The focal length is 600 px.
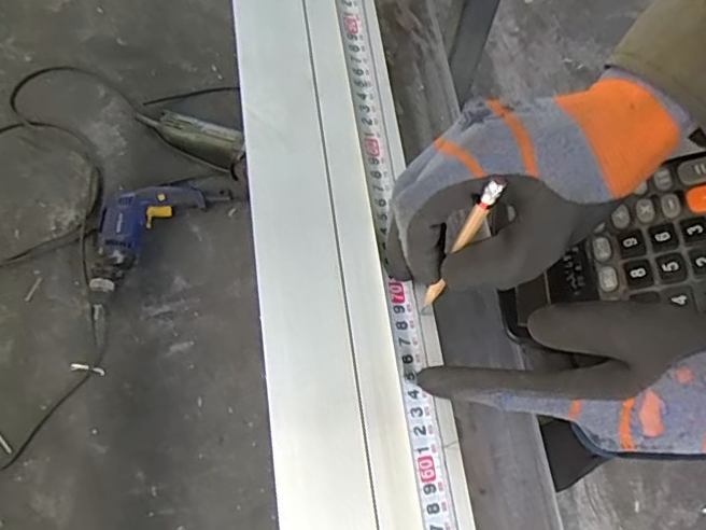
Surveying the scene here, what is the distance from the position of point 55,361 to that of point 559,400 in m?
0.927

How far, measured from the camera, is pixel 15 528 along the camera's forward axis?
36.08 inches

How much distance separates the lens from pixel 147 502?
3.079 feet

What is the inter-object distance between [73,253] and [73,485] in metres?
0.388

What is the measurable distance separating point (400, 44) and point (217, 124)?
655 millimetres

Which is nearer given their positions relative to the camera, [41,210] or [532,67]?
[41,210]

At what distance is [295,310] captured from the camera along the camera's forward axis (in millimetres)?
344

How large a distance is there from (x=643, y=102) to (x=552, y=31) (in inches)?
43.51

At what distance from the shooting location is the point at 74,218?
3.570 feet

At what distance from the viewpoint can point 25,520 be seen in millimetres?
921

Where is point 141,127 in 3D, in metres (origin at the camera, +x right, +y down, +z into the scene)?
(-0.410, -0.266, 1.164)

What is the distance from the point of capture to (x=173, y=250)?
107.7 centimetres

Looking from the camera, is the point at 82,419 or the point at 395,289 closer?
the point at 395,289

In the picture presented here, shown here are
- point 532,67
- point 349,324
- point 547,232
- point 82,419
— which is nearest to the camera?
point 547,232

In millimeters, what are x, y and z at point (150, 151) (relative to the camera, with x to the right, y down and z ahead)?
(-387, -216, 1146)

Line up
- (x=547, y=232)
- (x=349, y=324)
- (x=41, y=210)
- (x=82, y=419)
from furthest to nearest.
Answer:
(x=41, y=210)
(x=82, y=419)
(x=349, y=324)
(x=547, y=232)

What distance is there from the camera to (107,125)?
3.785 ft

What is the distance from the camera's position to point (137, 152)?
45.03 inches

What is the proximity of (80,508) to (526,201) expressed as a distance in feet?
2.992

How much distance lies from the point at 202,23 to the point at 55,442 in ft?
2.759

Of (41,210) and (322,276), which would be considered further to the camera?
(41,210)

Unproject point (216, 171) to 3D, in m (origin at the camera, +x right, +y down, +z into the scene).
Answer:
(-0.256, -0.175, 1.130)

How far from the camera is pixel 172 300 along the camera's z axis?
105.6 cm
